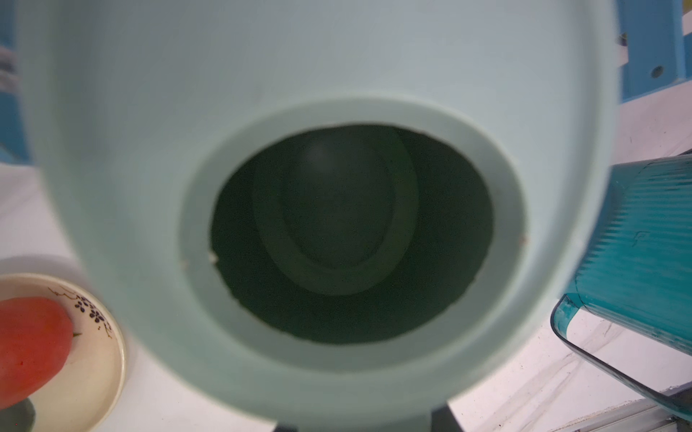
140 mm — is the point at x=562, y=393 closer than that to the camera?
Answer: No.
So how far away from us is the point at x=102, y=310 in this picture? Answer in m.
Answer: I'd say 0.213 m.
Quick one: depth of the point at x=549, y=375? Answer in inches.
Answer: I'd estimate 11.7 in.
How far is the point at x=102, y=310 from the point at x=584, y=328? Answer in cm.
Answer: approx 51.6 cm
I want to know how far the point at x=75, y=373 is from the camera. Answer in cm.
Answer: 22.3 cm, roughly.
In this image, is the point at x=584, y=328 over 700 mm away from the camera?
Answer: No.
